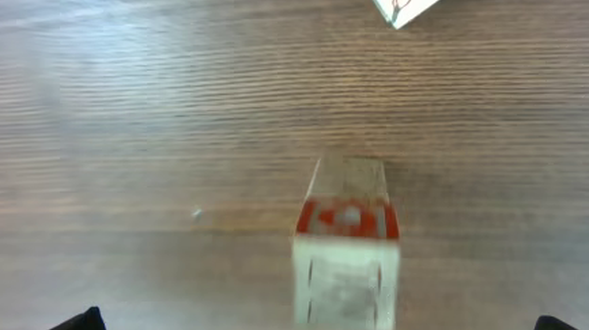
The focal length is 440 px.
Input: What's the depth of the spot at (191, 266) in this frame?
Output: Close to 24 centimeters.
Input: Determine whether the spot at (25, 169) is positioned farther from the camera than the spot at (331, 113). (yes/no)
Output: yes
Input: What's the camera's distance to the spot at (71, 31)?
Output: The spot at (71, 31) sits about 21 centimeters away.
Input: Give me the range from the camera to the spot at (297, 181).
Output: Close to 21 centimeters.
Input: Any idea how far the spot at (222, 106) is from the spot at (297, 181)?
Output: Straight line: 5 centimeters.
